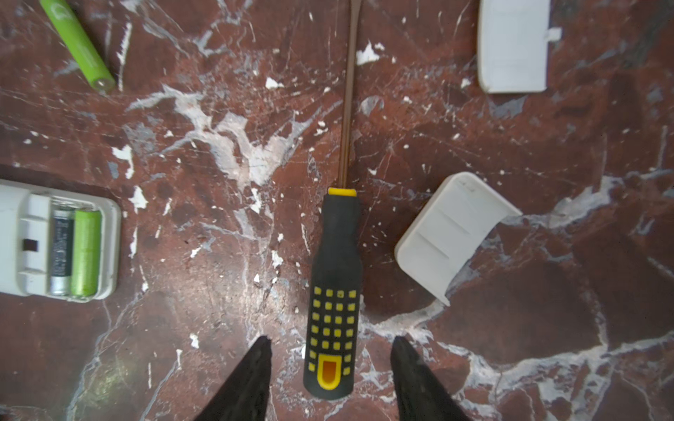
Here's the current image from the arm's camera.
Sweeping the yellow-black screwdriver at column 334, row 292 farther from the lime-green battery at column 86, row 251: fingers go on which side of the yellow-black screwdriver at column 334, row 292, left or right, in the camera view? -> left
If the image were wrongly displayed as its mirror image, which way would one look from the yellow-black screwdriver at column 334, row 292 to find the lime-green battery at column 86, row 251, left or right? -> right
